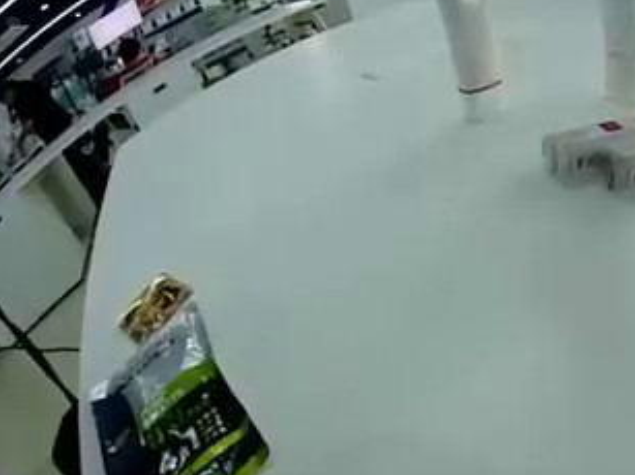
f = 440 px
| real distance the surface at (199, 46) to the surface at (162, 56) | 182.4 centimeters. |
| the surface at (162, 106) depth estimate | 217.8 centimeters. |
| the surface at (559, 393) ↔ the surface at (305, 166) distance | 32.7 centimeters. |
